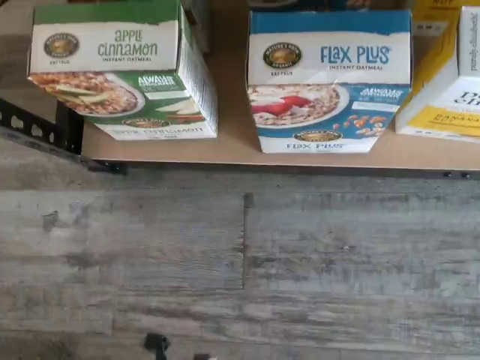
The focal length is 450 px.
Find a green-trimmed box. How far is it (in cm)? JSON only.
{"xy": [122, 63], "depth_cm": 36.1}
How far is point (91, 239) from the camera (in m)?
0.643
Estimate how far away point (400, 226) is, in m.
0.597
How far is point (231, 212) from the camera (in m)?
0.624
